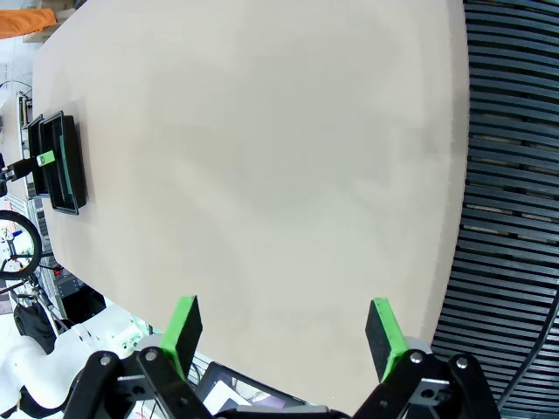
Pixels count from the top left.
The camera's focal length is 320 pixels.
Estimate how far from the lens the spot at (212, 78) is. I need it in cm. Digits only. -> 29
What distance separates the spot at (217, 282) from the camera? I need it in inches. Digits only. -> 14
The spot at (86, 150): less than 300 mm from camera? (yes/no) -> no
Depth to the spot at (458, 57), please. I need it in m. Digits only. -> 0.18
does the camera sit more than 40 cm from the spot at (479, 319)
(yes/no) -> no
